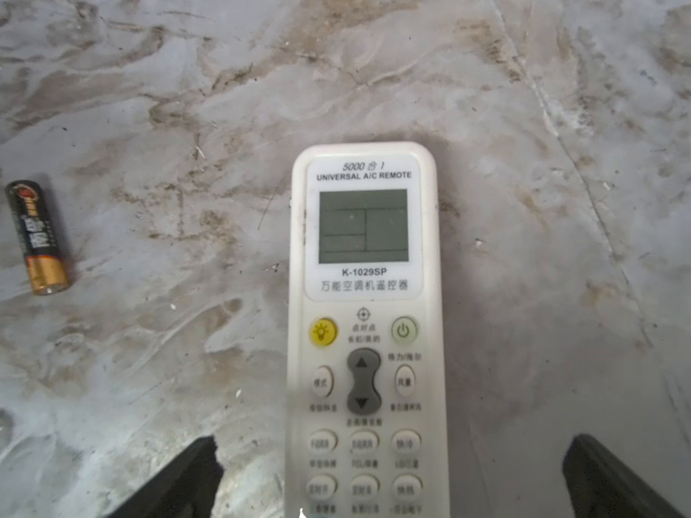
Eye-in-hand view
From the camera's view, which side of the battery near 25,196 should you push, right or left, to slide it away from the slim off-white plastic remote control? right
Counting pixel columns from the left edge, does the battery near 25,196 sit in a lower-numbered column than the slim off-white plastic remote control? yes
